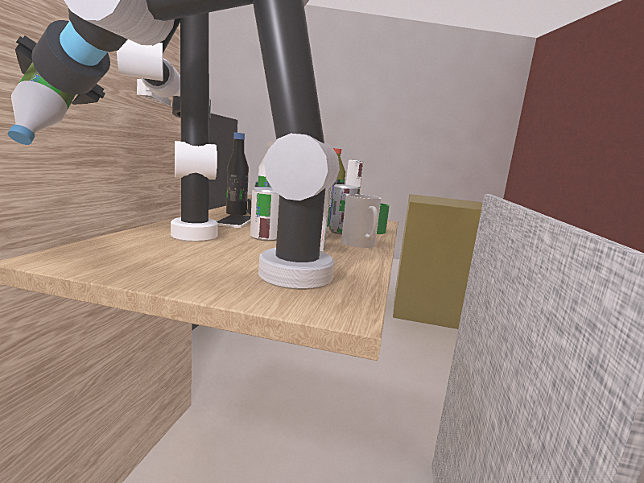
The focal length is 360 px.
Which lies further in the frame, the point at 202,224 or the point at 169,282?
the point at 202,224

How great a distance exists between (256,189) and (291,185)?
29.1 centimetres

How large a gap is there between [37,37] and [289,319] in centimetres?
80.6

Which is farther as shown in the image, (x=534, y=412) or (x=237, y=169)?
(x=237, y=169)

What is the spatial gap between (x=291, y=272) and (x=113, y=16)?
38.1 cm

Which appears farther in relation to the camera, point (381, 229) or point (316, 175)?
point (381, 229)

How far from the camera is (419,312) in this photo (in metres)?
2.61

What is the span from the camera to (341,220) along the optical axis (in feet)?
3.01

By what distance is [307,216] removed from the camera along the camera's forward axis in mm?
530

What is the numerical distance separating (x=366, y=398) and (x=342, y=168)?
1.19m

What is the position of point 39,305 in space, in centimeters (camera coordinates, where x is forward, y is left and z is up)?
(83.2, 64.4, -14.6)

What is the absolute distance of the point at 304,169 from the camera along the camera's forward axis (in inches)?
19.52

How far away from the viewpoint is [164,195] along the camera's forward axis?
1.21 m

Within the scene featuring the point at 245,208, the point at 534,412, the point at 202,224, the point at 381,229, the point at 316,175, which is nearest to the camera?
the point at 316,175

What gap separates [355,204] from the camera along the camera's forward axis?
79.6 centimetres

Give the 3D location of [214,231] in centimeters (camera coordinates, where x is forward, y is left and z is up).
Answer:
(75.8, 22.3, 2.1)

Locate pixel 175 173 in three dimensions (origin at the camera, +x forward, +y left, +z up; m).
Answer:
(0.707, 0.283, 0.132)

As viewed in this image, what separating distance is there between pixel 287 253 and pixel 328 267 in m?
0.06

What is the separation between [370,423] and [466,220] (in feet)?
4.76

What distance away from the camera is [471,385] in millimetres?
984

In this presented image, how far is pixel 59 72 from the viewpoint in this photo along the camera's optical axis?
526 millimetres

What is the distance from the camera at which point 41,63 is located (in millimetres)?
524

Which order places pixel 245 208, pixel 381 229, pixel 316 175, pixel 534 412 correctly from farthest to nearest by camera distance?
1. pixel 245 208
2. pixel 381 229
3. pixel 534 412
4. pixel 316 175
